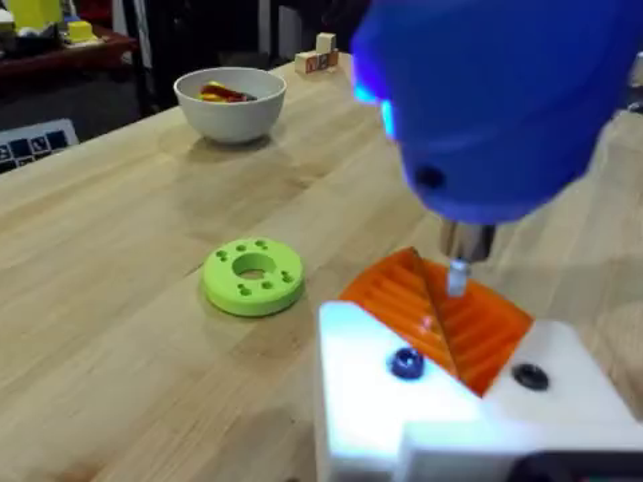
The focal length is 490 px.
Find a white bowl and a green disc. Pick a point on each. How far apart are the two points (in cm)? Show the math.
White bowl: at (229, 122), depth ≈ 62.1 cm
Green disc: at (253, 267), depth ≈ 44.7 cm
Gap across the image ≈ 18.2 cm
Depth gap = 62.1 − 44.7 = 17.4 cm
Distance = √(gap across the image² + depth gap²) = √(18.2² + 17.4²) = 25.2 cm
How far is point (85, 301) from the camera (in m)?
0.416
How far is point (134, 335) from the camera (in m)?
0.387
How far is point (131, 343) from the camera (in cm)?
37.9
